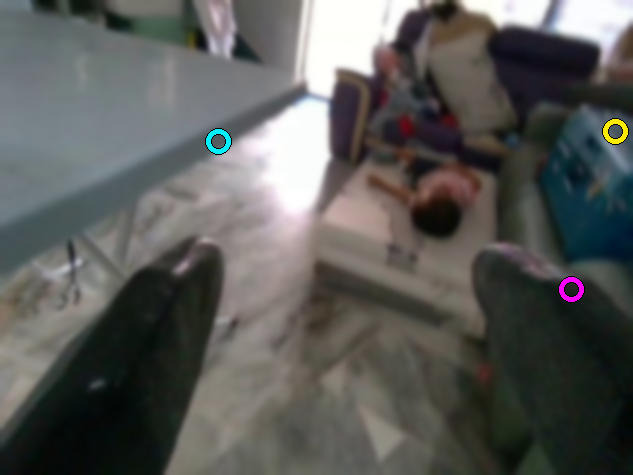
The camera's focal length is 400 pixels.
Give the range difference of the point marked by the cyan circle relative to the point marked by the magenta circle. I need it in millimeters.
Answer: 468 millimetres
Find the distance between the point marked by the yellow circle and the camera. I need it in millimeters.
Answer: 990 millimetres
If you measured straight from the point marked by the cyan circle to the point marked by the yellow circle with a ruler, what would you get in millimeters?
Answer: 980 millimetres
